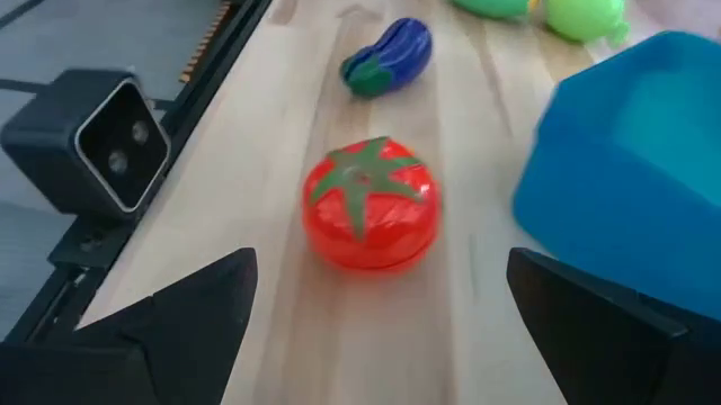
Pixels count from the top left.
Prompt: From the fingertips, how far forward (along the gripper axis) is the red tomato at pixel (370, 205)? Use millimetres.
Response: 22 millimetres

